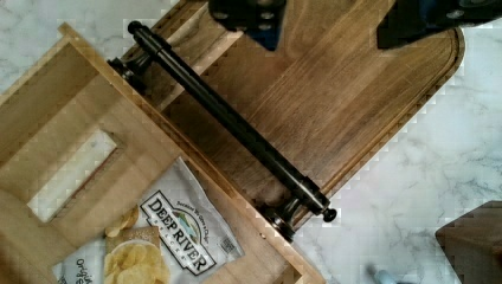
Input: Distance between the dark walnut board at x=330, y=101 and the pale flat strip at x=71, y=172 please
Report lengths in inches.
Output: 12.2 inches
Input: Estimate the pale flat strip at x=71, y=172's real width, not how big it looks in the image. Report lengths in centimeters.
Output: 3.0 centimeters
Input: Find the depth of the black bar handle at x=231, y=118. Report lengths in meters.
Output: 0.383 meters
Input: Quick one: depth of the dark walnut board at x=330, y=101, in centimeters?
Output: 45.3 centimeters
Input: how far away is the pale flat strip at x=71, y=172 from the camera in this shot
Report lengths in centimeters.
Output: 40.0 centimeters
